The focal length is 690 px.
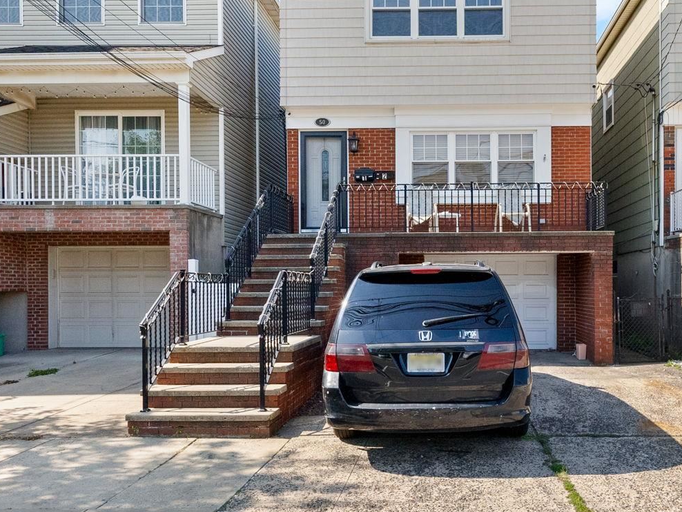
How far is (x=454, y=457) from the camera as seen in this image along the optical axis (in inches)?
243

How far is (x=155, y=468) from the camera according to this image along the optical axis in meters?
6.31

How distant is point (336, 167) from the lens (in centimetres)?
1510

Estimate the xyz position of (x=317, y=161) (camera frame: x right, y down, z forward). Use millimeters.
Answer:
(-424, -2001, 15170)

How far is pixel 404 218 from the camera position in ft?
45.5

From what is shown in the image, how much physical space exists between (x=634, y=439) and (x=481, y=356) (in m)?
2.04

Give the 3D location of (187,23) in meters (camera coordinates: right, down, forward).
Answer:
(-3.23, -5.01, 16.04)

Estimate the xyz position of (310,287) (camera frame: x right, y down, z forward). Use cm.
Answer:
(-39, 45, 995)

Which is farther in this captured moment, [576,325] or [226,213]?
[226,213]

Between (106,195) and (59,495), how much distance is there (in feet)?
32.0

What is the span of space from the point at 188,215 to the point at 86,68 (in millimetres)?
3587

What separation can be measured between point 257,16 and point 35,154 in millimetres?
6600

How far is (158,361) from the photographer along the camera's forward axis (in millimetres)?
8587

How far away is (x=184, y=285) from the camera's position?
30.7 feet

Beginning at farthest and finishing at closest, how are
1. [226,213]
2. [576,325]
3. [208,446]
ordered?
[226,213], [576,325], [208,446]

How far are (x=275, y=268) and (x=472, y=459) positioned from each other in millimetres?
6674

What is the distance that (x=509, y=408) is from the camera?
5.79 m

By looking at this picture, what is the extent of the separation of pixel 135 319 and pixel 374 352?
11.2 meters

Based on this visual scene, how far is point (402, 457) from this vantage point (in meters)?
6.24

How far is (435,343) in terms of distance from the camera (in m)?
5.84

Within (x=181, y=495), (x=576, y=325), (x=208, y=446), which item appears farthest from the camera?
(x=576, y=325)

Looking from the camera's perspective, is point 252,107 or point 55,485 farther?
point 252,107
